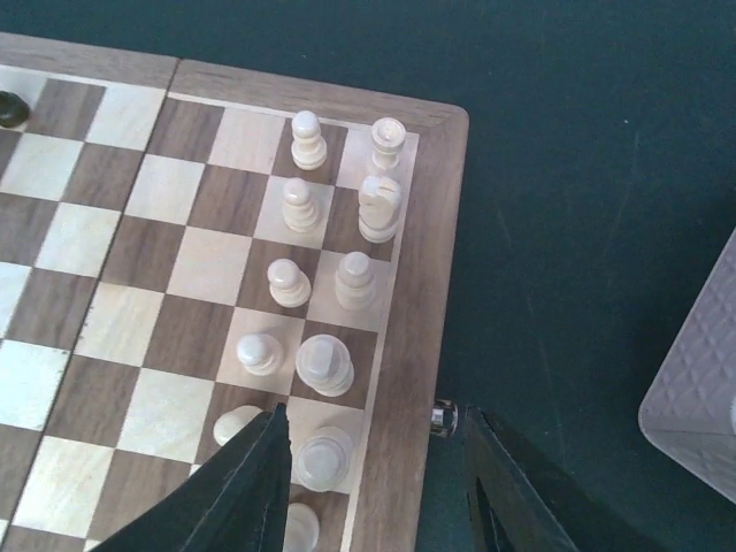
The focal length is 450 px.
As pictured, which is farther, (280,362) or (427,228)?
(427,228)

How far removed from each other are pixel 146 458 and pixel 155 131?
0.14 metres

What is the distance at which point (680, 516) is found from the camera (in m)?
0.18

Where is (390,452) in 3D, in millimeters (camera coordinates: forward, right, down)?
(169, 10, 66)

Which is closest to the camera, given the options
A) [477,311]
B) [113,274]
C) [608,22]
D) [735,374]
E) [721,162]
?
[735,374]

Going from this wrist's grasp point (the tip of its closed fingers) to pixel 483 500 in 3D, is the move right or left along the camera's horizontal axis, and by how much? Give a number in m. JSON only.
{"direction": "right", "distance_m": 0.019}

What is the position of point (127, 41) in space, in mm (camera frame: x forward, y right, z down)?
(250, -133, -132)

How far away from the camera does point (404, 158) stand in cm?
20.5

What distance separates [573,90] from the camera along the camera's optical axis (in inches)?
9.74

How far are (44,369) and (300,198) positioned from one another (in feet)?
0.40

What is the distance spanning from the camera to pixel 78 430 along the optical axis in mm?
168

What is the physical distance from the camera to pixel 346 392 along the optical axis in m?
0.17

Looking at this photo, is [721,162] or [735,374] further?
[721,162]

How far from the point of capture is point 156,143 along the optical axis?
0.20 meters

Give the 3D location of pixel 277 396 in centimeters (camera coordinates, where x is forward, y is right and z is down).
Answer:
(17.4, -3.3, 4.6)

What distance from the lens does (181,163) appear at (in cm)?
20.1

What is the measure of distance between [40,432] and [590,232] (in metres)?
0.25

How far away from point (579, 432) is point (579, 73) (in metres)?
0.19

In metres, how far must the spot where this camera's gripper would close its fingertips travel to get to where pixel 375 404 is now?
0.08

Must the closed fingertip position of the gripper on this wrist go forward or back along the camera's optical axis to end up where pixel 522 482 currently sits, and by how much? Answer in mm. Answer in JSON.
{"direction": "back", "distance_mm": 34}

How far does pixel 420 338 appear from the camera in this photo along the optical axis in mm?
182

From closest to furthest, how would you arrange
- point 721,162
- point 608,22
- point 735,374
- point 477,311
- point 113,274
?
point 735,374, point 113,274, point 477,311, point 721,162, point 608,22

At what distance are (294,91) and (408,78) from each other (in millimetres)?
70

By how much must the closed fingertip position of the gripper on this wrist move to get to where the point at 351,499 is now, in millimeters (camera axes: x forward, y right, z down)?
(69, -7, 48)

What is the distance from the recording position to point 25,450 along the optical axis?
0.17m

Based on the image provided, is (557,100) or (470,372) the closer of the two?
(470,372)

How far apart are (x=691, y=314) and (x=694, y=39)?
0.555ft
